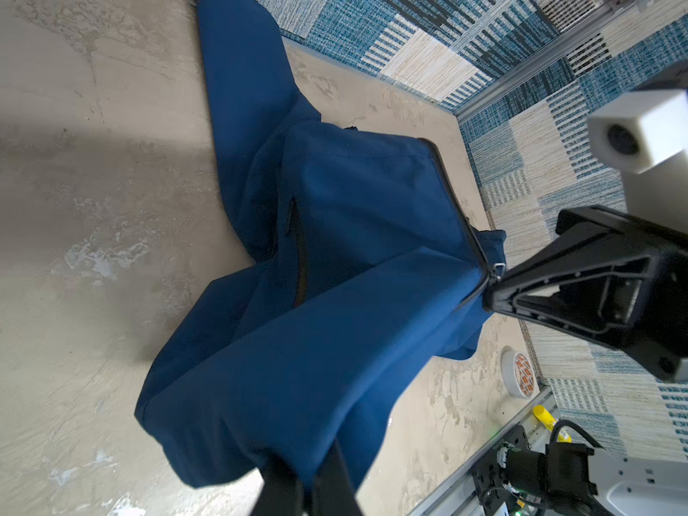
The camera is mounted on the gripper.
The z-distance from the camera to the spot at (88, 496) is 8 in.
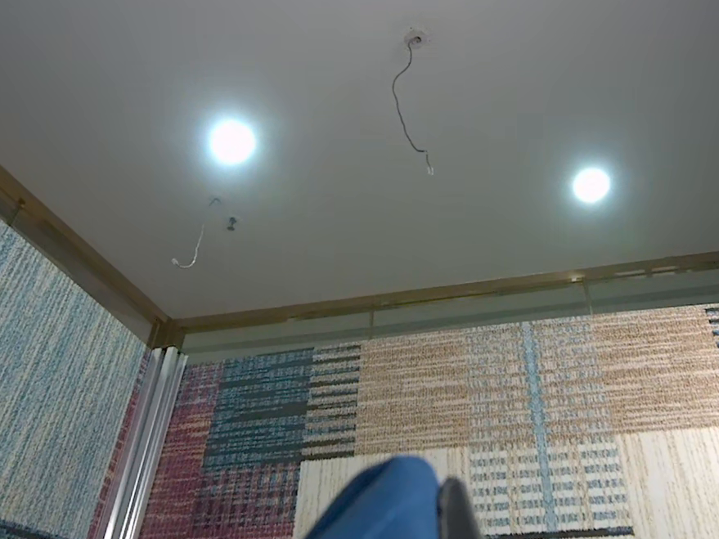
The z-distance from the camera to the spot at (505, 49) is 64 in.
